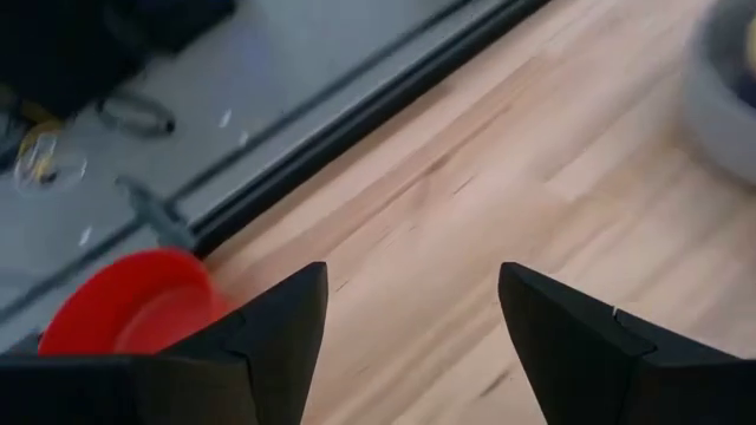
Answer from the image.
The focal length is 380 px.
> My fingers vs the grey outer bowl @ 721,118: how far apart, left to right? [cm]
19.1 right
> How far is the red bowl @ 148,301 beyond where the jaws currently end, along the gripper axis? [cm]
14.7
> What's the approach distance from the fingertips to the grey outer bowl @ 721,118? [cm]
13.5
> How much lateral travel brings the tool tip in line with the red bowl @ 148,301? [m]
0.184 left
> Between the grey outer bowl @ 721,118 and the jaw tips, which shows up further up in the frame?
the grey outer bowl @ 721,118
